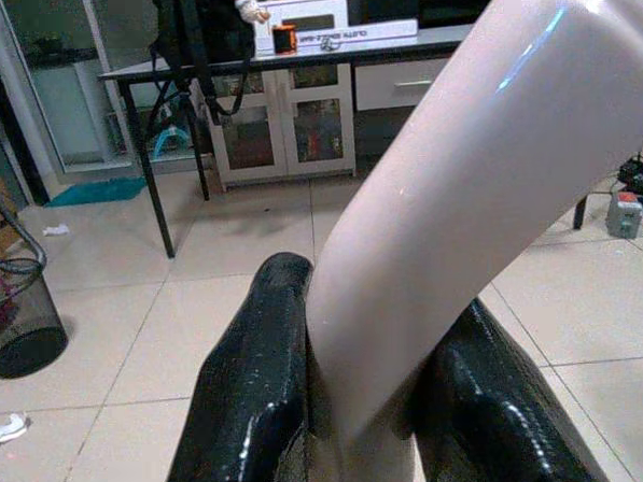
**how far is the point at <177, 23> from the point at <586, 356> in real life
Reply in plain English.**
The distance is about 1297 mm.

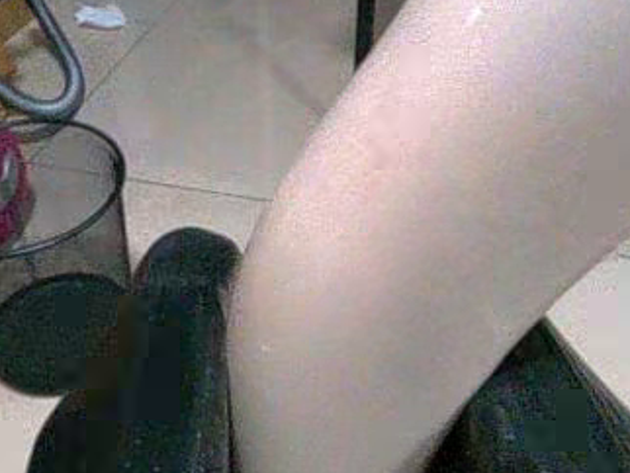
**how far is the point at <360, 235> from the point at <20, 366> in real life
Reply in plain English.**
The distance is about 887 mm.

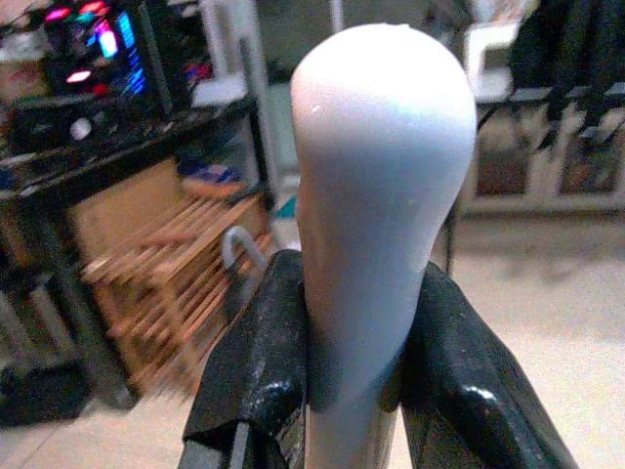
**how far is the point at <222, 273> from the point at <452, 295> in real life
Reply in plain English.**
The distance is about 1163 mm.

